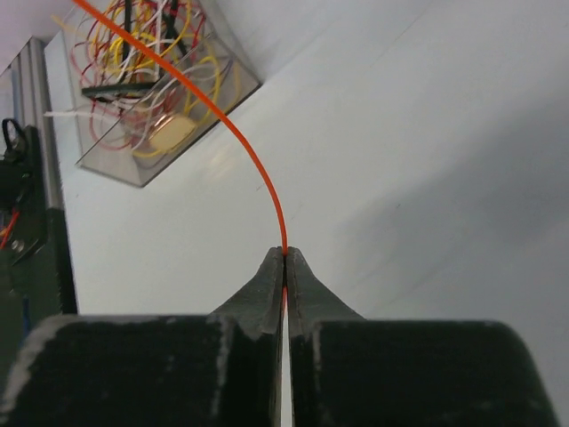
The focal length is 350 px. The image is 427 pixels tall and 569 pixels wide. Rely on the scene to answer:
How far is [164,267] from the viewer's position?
302mm

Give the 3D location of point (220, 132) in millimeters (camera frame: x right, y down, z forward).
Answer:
(-61, -74, 308)

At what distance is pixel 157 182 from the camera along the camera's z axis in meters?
0.33

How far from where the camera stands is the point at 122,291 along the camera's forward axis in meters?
0.32

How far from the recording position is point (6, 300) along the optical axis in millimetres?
410

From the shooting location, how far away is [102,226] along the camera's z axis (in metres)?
0.36

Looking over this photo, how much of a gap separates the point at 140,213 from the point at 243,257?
0.446ft

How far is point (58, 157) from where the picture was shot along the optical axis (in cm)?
44.9

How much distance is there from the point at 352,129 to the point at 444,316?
0.442 ft

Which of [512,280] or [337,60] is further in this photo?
[337,60]

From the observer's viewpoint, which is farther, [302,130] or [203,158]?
[203,158]

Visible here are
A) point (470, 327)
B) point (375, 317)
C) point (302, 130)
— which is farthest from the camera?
point (302, 130)

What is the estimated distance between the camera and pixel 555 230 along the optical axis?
17.4 centimetres

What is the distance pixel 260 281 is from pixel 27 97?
0.62 meters

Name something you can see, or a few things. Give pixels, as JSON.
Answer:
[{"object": "orange cable", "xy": [243, 140]}]

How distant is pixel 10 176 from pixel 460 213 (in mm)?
501

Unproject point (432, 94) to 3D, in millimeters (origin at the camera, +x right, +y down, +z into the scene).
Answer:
(93, -78, 223)

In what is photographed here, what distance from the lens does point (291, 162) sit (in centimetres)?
26.3
